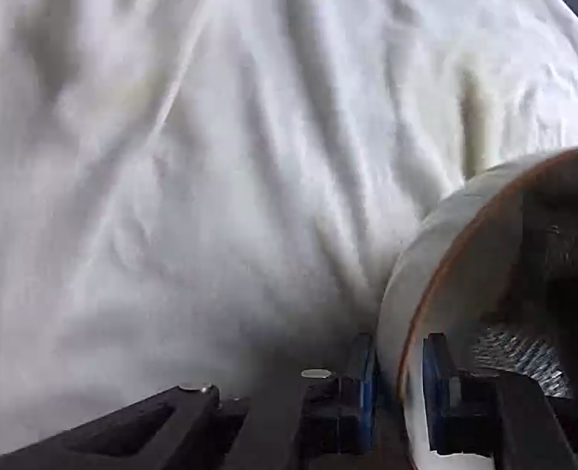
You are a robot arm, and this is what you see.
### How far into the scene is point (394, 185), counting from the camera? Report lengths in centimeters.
18.7

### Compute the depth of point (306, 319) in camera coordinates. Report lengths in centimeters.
16.4

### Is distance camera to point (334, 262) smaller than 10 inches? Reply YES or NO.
YES.

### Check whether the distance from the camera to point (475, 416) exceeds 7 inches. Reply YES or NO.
NO.

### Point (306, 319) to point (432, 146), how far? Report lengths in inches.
3.2

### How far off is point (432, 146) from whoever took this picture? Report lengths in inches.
7.8

